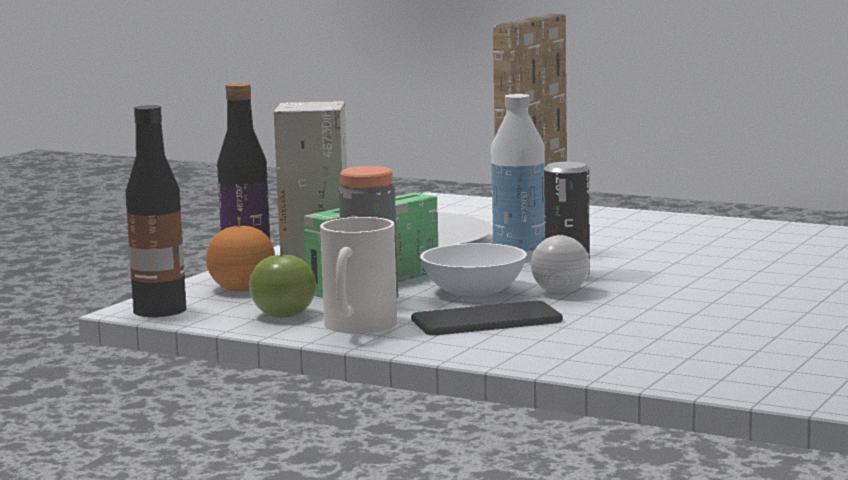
Input: How far is the spot at (317, 130) from where the picture was taken?
Output: 6.6 ft.
Input: Can you measure the bottle at pixel (242, 166) to the bowl at pixel (473, 277)?
Output: 1.1 ft.
Input: Distance from the mug at pixel (358, 274) to the phone at pixel (486, 317)?
Output: 0.5 ft.
Input: Tell me the distance between the spot at (98, 305) and the spot at (224, 222).
Output: 10.6 ft.
